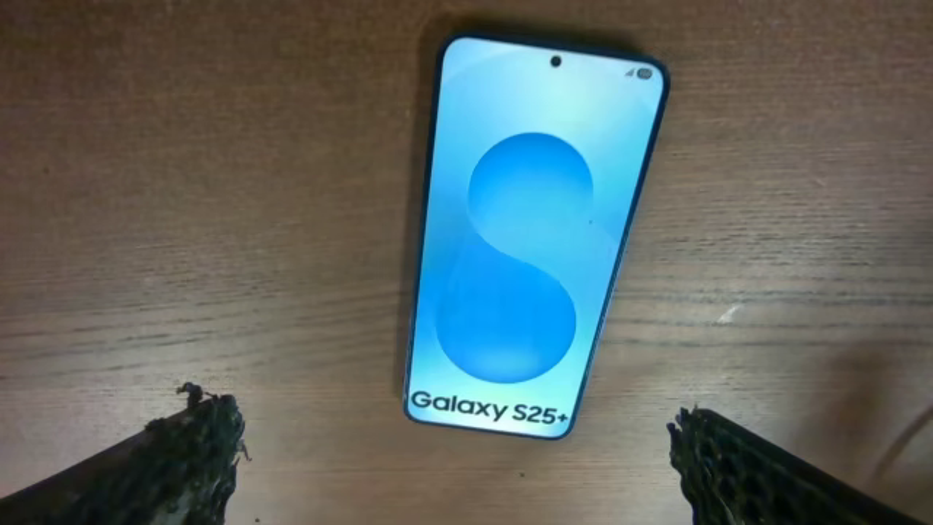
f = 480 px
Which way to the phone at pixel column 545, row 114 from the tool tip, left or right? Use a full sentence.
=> To bring the tool in line with the phone at pixel column 545, row 114, nudge it right.
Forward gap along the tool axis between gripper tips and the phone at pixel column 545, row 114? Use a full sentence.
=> Projected onto the approach axis, the distance from the fingertips to the phone at pixel column 545, row 114 comes to 3.6 inches.
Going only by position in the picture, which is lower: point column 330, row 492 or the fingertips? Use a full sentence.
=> In the picture, point column 330, row 492 appears lower than the fingertips.
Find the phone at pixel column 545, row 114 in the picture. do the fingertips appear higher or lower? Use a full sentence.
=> The fingertips are lower in the picture.
